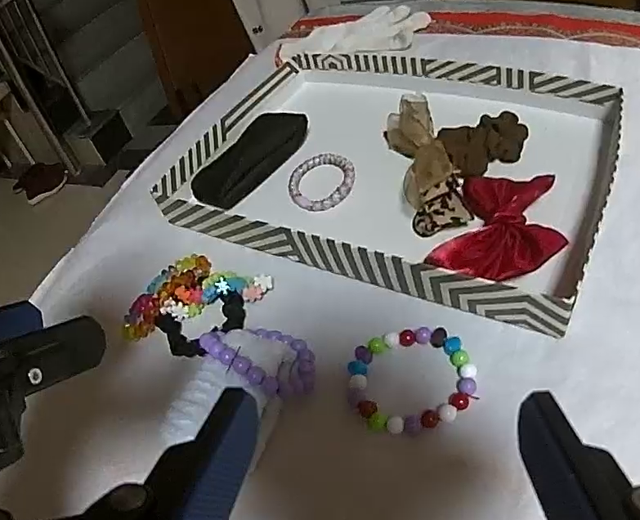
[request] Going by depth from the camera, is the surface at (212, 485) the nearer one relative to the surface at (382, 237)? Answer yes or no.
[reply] yes
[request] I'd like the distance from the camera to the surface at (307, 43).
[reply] From the lens, the surface at (307, 43) is about 579 mm away.
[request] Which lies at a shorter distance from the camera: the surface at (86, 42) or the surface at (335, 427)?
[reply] Between the surface at (86, 42) and the surface at (335, 427), the lens is nearest to the surface at (335, 427).
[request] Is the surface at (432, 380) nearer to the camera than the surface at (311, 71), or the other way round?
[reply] In the depth comparison of the surface at (311, 71) and the surface at (432, 380), the closer one is the surface at (432, 380).
